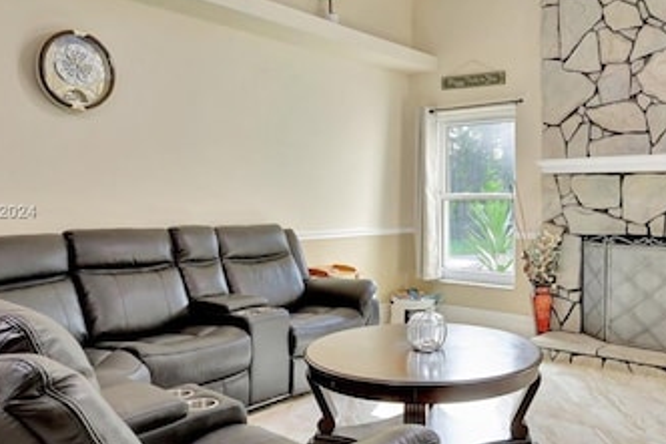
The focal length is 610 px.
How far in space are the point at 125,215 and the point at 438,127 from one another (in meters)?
2.94

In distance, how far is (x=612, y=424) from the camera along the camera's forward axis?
10.1 feet

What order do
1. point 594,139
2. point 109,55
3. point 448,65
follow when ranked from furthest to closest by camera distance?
point 448,65, point 594,139, point 109,55

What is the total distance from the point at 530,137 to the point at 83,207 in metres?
3.40

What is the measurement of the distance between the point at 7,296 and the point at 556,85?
4.05 metres

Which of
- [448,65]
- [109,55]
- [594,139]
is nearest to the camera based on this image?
[109,55]

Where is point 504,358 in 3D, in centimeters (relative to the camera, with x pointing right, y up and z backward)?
(76, -60, -260)

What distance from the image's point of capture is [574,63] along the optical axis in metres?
4.70

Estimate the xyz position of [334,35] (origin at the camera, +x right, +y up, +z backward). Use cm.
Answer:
(3, 144, -470)

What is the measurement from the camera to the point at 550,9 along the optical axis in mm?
4837

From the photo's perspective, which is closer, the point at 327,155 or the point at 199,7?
the point at 199,7

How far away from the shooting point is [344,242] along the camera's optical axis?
534 cm

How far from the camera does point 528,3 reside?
498 cm

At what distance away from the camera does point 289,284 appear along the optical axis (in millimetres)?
4303

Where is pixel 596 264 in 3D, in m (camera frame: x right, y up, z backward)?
(2.06, -0.33, -4.49)

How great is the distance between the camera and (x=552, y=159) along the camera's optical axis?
4768 millimetres

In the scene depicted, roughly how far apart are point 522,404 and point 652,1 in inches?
131

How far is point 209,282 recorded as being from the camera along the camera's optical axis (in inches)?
156

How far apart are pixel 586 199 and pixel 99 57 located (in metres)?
3.57

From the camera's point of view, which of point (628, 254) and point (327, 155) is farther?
point (327, 155)

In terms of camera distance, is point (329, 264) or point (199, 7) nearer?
point (199, 7)

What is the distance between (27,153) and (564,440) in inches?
128

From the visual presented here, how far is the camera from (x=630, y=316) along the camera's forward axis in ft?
13.9
